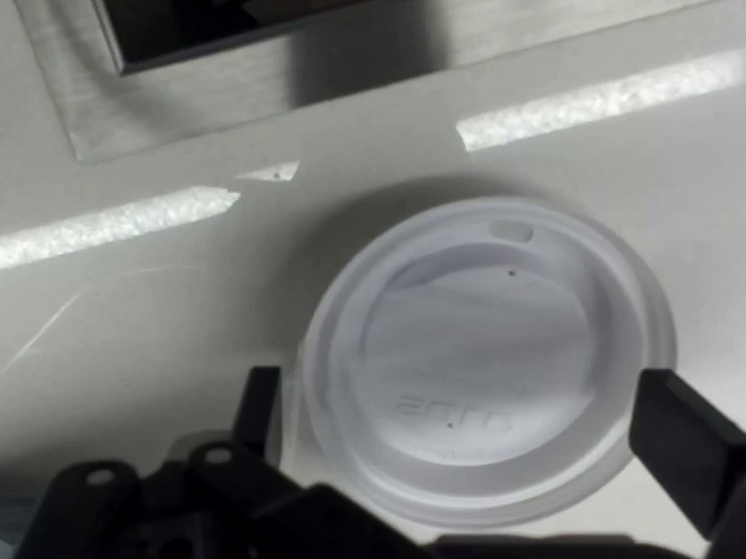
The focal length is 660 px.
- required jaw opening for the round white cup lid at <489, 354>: 8.0 centimetres
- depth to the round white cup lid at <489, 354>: 16.4 centimetres
